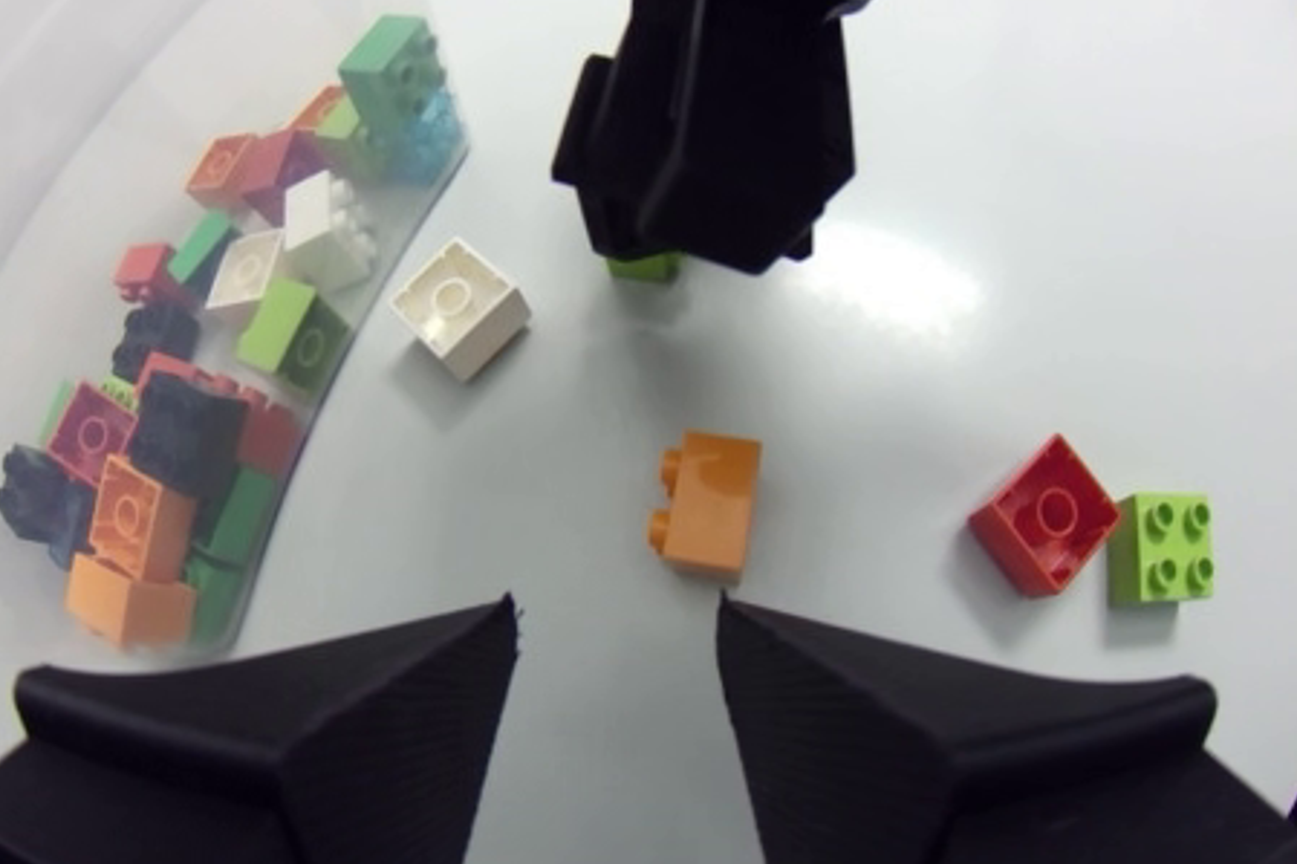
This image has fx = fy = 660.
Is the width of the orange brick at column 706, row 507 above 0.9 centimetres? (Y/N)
Y

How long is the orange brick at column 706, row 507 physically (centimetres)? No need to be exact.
4

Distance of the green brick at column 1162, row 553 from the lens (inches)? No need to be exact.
5

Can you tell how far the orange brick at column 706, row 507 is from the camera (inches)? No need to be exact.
6

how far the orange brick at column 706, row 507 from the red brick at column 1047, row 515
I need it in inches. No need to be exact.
4

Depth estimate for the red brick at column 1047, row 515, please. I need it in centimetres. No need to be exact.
15

